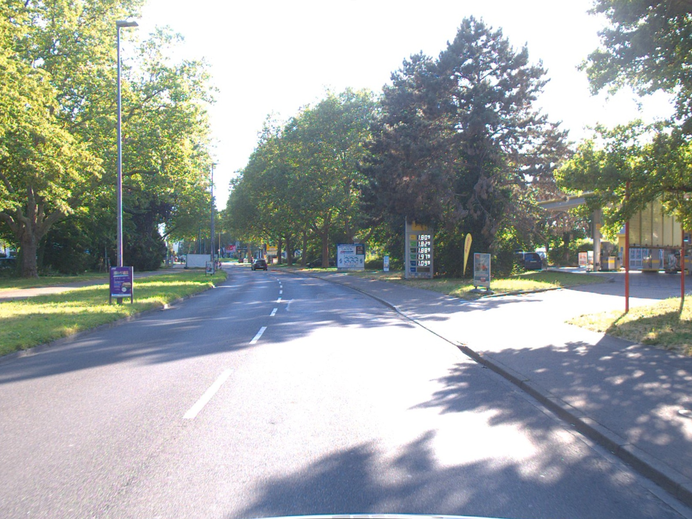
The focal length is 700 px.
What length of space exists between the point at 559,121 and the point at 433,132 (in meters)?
6.61

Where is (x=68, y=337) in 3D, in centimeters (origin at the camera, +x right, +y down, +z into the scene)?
(-547, 146, 1383)

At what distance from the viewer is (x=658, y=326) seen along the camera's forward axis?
43.2 ft

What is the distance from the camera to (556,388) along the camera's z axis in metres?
8.07

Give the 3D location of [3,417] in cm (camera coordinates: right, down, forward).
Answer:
(-339, 148, 693)

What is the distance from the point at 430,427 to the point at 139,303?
1673 centimetres

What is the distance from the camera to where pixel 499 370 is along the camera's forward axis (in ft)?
32.9

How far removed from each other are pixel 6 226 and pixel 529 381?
40.4m

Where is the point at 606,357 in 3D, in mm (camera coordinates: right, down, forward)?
(3855, 1383, 10319)

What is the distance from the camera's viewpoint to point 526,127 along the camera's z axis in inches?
1434

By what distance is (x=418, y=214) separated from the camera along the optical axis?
142ft

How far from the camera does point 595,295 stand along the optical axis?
87.6 ft

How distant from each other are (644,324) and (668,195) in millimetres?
5110

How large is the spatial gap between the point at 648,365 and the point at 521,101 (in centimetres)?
2902

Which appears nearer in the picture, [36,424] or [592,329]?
[36,424]

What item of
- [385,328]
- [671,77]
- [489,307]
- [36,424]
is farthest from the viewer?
[489,307]

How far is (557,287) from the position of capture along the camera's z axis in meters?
31.2

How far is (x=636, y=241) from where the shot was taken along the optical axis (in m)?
17.9

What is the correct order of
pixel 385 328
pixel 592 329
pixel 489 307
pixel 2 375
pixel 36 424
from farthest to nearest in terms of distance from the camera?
pixel 489 307
pixel 385 328
pixel 592 329
pixel 2 375
pixel 36 424

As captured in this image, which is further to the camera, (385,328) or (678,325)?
(385,328)

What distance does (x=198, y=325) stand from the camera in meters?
16.3

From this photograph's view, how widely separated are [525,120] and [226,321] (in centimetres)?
2375

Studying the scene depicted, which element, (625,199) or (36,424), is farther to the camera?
(625,199)
